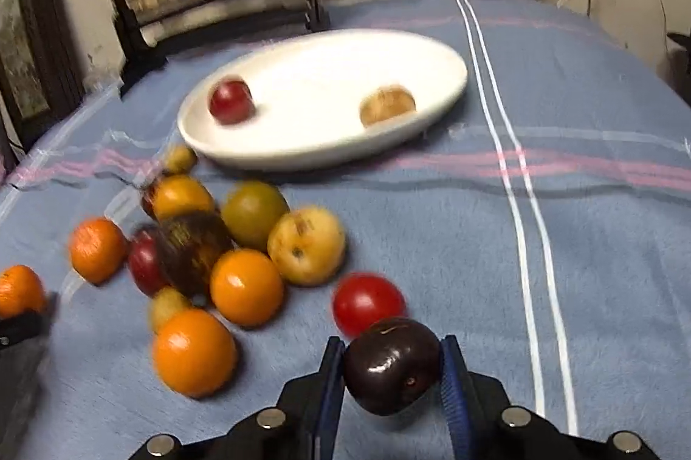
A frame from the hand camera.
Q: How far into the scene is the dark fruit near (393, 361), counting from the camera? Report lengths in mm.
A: 107
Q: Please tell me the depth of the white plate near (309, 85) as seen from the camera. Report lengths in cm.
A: 34
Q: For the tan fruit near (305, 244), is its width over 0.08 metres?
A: No.
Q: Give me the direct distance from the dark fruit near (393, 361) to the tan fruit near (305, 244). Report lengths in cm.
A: 8
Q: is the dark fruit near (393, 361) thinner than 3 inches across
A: Yes.
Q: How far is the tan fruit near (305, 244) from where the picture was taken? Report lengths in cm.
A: 17
